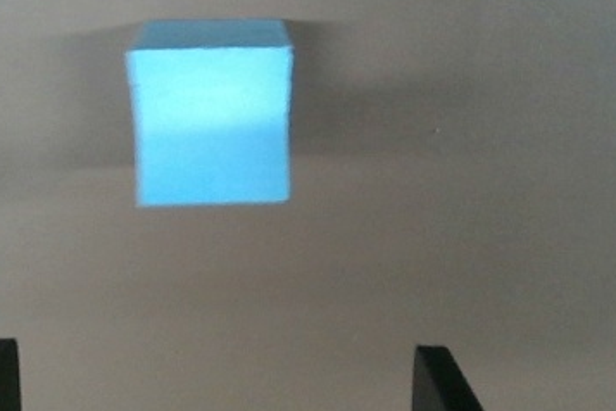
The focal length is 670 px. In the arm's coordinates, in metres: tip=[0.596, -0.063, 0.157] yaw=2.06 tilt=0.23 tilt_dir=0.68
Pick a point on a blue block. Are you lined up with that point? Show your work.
Blue block: at (209, 80)
Going straight down, the gripper lands at: (221, 165)
Error right in the image ≈ -0.002 m
Error up in the image ≈ 0.054 m
Image right, in the arm's axes = (cos(yaw), sin(yaw)) = (cos(2.06), sin(2.06)) = (-0.470, 0.883)
Image up, in the arm's axes = (-sin(yaw), cos(yaw)) = (-0.883, -0.470)
Move = error right · image right + error up · image up = -0.002 · (-0.470, 0.883) + 0.054 · (-0.883, -0.470) = (-0.047, -0.027) m
New position = tip + move = (0.596, -0.063) + (-0.047, -0.027) = (0.549, -0.090) m
Distance to move = √((-0.047)² + (-0.027)²) = 0.054 m
Lined up (within 0.02 m)? 0.054 ≥ 0.02, so no
